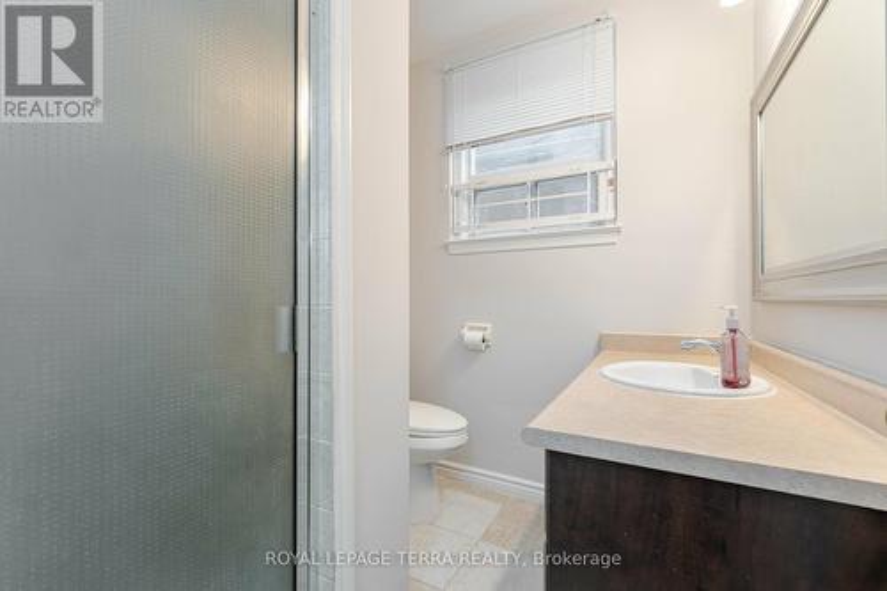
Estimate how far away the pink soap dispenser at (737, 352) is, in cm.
101.6
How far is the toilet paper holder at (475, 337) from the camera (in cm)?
201.6
